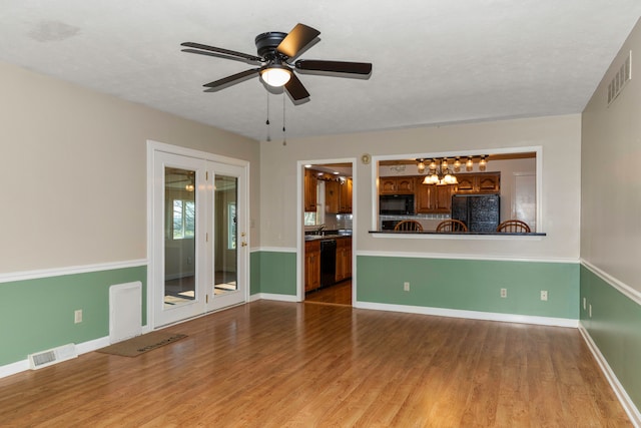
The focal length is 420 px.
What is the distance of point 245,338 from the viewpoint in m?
4.38

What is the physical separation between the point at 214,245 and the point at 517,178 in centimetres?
608

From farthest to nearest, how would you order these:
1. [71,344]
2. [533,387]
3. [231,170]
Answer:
[231,170], [71,344], [533,387]

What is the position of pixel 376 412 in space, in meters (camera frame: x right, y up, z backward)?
(0.37, -1.30, -2.74)

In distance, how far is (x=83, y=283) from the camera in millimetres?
3875

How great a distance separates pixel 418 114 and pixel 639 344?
312 centimetres

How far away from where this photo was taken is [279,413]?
107 inches

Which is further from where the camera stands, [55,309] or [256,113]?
[256,113]

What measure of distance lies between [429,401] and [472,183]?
644cm

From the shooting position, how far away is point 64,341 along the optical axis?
372 centimetres

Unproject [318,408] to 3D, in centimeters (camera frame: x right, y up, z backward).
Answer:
(-1, -130, -279)

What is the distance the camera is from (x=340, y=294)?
689cm

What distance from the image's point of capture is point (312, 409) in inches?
109

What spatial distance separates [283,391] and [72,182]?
263 cm

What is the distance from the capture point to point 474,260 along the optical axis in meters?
5.25

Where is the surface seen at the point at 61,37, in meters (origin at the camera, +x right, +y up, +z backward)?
(-1.73, 1.18, -2.79)

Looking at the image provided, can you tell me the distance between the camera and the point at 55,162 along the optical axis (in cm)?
363

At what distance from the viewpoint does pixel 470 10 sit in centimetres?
242

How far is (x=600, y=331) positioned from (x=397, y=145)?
3163mm

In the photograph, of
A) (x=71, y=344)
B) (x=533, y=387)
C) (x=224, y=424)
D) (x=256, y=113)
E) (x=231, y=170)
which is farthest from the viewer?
(x=231, y=170)

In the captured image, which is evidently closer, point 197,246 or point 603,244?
point 603,244

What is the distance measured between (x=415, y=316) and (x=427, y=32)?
3.67 meters

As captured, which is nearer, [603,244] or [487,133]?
[603,244]
